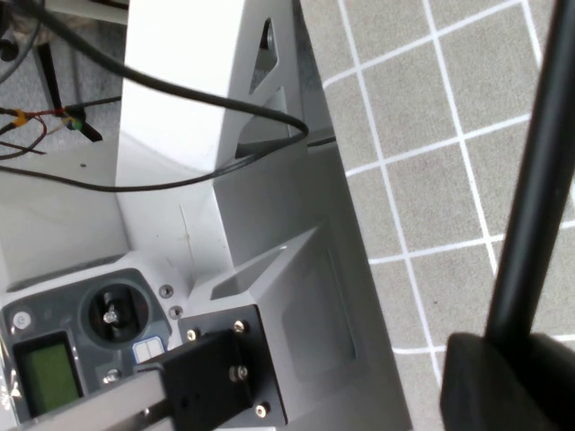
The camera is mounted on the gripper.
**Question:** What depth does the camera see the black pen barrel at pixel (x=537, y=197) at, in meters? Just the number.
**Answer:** 0.089

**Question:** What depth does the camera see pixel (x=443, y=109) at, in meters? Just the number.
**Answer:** 0.245

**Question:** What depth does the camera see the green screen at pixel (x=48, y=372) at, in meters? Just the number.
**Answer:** 0.420

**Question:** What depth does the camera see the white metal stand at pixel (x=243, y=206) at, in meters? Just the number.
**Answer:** 0.472

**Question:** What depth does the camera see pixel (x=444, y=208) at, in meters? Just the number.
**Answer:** 0.249

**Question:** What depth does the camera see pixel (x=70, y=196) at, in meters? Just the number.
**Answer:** 0.512

